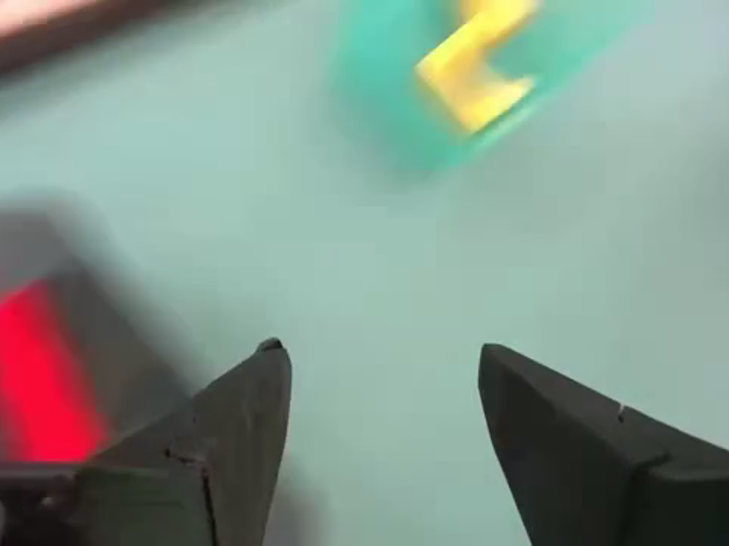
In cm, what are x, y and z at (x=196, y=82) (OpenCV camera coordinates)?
(-10.4, -11.8, 30.1)

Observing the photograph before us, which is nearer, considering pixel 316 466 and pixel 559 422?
pixel 559 422

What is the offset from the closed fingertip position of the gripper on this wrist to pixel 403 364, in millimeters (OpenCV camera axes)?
(19, 39, 205)

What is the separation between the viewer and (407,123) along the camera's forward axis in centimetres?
34.0

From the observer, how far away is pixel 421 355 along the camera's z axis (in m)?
0.320

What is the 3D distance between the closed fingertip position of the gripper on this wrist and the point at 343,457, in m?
0.208

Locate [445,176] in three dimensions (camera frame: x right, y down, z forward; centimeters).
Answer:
(5.6, -6.7, 34.4)

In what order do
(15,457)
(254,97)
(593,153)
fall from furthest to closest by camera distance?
(593,153)
(254,97)
(15,457)

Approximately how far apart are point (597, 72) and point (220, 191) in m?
0.312

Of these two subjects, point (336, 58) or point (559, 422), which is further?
point (336, 58)

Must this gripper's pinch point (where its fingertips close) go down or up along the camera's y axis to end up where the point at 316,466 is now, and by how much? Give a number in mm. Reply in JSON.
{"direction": "down", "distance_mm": 95}

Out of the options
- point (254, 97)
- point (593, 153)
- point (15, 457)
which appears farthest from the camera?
point (593, 153)

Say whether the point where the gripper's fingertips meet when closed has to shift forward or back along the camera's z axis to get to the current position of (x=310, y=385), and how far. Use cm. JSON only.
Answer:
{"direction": "forward", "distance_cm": 18.6}

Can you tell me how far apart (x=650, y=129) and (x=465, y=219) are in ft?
0.628

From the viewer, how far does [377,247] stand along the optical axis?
321 millimetres

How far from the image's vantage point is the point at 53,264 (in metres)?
0.263

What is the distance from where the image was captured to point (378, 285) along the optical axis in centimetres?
31.8

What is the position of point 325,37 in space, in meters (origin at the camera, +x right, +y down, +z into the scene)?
(-0.026, -0.159, 0.331)

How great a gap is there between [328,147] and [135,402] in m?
0.193

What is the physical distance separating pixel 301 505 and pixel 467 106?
27.9 cm

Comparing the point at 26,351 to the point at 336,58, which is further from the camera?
the point at 336,58

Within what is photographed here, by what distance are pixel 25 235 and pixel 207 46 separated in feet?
0.517

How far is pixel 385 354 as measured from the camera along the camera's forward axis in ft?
1.024

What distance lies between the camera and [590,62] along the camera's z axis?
0.397 m

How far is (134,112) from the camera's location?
287 millimetres

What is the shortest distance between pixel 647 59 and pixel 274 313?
0.373 m

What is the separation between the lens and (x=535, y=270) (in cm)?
35.5
